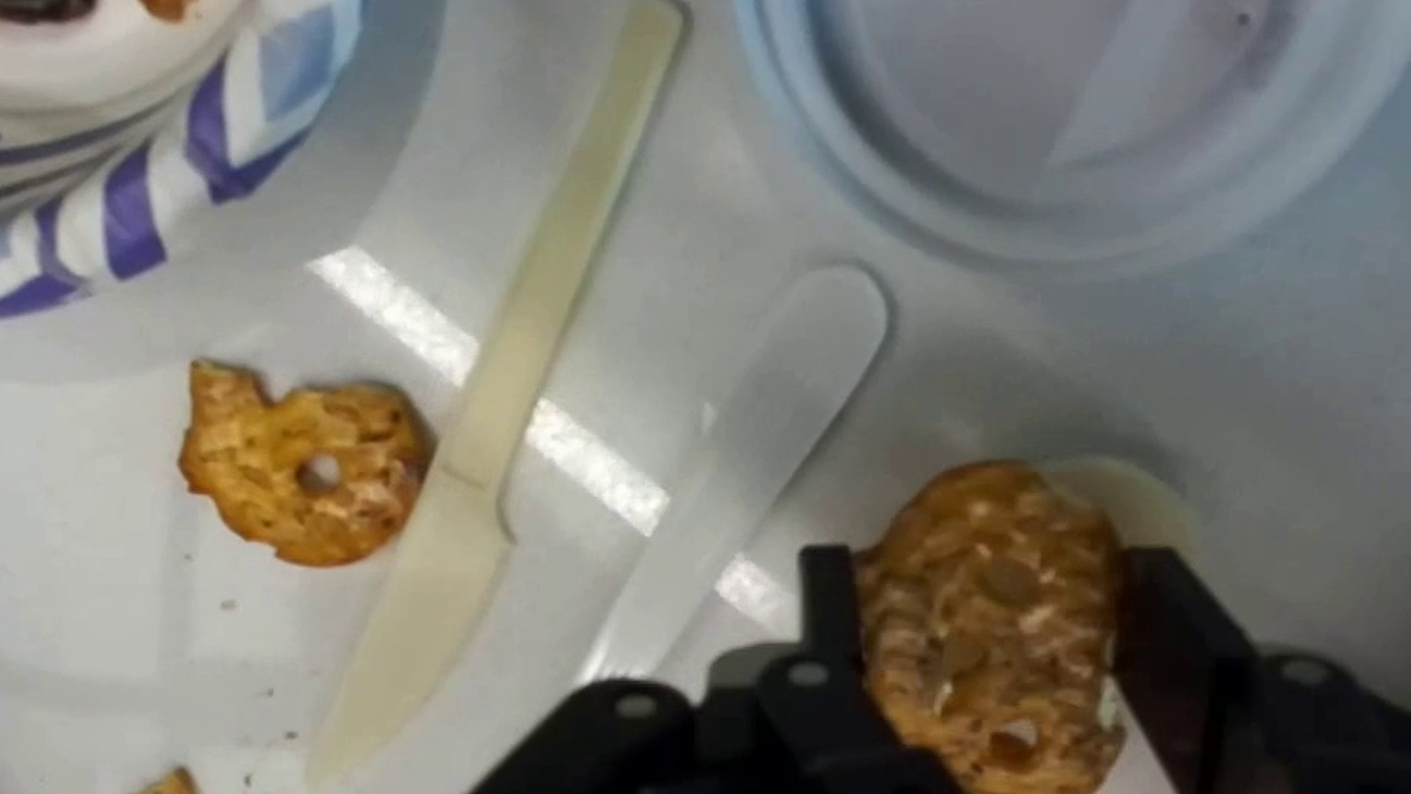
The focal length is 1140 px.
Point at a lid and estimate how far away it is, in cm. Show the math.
Position in the image: (1074, 109)
Endpoints: (780, 112), (1371, 112)
Apparent span = 1371 - 780 = 591 px
Real span ≈ 8.1 cm
Distance = focal length × real span / apparent span = 1140 × 8.1 / 591 = 15.6 cm
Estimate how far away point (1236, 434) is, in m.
0.181
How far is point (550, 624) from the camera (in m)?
0.198
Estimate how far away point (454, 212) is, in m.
0.179
